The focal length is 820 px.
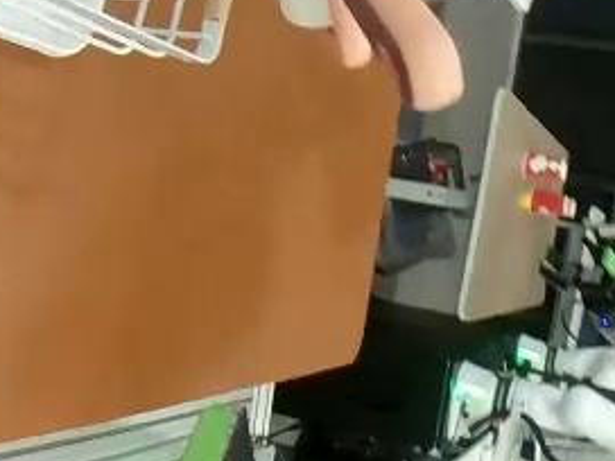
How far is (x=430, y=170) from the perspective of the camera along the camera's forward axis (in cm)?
237.8

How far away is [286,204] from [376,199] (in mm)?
272

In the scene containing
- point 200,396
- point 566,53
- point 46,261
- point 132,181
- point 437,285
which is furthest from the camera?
point 566,53

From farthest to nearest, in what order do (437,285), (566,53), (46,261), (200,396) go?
(566,53)
(437,285)
(200,396)
(46,261)

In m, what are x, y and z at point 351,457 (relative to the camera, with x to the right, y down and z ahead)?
(0.105, 0.609, 2.149)

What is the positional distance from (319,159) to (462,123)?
2.895 meters

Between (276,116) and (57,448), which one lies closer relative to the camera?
(57,448)

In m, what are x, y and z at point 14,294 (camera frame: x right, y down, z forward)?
(-0.215, 0.047, 0.573)

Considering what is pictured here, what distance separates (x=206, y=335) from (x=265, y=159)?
196mm

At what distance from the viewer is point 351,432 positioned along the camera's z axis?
2136 millimetres

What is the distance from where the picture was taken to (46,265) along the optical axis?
60.0cm

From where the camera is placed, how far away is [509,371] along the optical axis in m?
2.394

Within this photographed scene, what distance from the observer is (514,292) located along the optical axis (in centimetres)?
235.5

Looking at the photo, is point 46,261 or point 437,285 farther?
point 437,285

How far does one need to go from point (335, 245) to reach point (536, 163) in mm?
1428

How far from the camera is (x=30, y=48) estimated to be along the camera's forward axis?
550mm

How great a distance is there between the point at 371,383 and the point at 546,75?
10.304 feet

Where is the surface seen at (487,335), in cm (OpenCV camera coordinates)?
(50.8, 30.4, 229.4)

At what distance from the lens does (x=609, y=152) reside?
4496 millimetres

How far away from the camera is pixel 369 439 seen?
82.59 inches

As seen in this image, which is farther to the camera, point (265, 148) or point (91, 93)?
point (265, 148)

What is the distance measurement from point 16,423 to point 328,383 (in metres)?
1.659

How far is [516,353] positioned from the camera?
8.287 feet
